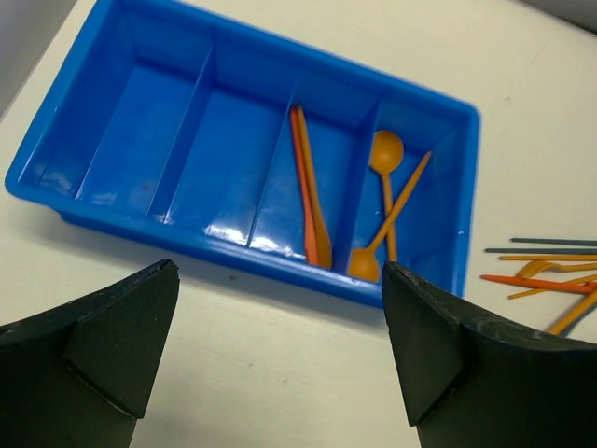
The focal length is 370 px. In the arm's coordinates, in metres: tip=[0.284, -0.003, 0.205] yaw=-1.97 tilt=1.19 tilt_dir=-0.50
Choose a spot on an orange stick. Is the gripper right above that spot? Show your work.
Orange stick: pixel (310, 228)
Spot straight below the gripper: (239, 306)
Error right in the image ≈ 0.065 m
Error up in the image ≈ 0.076 m
Image right, in the arm's axes = (cos(yaw), sin(yaw)) = (cos(-1.97), sin(-1.97)) = (-0.389, -0.921)
Image up, in the arm's axes = (-sin(yaw), cos(yaw)) = (0.921, -0.389)
Move = error right × image right + error up × image up = 0.065 × (-0.389, -0.921) + 0.076 × (0.921, -0.389) = (0.045, -0.089) m
Goal = tip + move = (0.284, -0.003) + (0.045, -0.089) = (0.329, -0.092) m
Distance to move = √(0.045² + (-0.089)²) = 0.100 m
Lined up (within 0.02 m)? 0.100 ≥ 0.02, so no
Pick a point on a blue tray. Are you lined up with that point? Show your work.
Blue tray: pixel (159, 142)
Spot straight below the gripper: (239, 306)
Error right in the image ≈ -0.085 m
Error up in the image ≈ 0.155 m
Image right, in the arm's axes = (cos(yaw), sin(yaw)) = (cos(-1.97), sin(-1.97)) = (-0.389, -0.921)
Image up, in the arm's axes = (-sin(yaw), cos(yaw)) = (0.921, -0.389)
Move = error right × image right + error up × image up = -0.085 × (-0.389, -0.921) + 0.155 × (0.921, -0.389) = (0.176, 0.018) m
Goal = tip + move = (0.284, -0.003) + (0.176, 0.018) = (0.460, 0.015) m
Distance to move = √(0.176² + 0.018²) = 0.177 m
Lined up (within 0.02 m)? 0.177 ≥ 0.02, so no
